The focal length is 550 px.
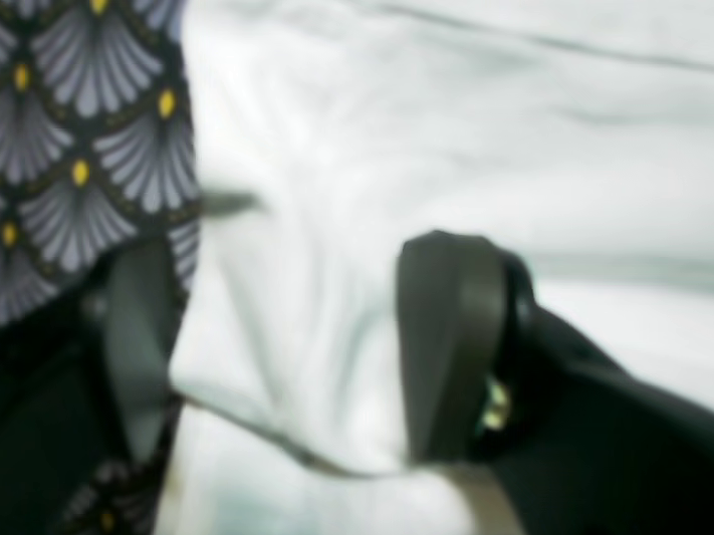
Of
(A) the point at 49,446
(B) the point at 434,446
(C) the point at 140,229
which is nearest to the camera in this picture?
(A) the point at 49,446

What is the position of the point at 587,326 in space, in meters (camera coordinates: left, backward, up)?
(-0.049, -0.123, -0.013)

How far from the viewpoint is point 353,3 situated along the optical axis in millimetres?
116

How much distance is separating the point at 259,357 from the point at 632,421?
0.071 m

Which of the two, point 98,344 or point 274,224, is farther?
point 274,224

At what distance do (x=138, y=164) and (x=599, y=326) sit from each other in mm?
112

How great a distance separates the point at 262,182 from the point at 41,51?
2.73 inches

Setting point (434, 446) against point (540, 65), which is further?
point (540, 65)

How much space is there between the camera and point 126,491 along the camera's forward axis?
14.7cm

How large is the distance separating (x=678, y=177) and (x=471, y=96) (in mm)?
43

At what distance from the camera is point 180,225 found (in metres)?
0.132

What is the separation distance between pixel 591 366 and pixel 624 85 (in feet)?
0.212

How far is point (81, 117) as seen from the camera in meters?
0.130

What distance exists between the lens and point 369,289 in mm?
114

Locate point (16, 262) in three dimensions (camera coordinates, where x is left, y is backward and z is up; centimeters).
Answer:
(9.3, -13.9, 0.2)

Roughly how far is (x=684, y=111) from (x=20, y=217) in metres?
0.154

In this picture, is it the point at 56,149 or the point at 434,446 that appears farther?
the point at 56,149

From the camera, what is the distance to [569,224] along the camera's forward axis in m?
0.118

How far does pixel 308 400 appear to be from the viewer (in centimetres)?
11.2

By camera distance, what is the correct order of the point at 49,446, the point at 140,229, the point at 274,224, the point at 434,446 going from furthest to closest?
1. the point at 140,229
2. the point at 274,224
3. the point at 434,446
4. the point at 49,446

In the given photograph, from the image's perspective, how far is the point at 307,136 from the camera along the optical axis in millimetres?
115

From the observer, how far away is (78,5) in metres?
0.125

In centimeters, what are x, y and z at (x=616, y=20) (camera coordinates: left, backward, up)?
(-4.9, -11.3, 4.7)
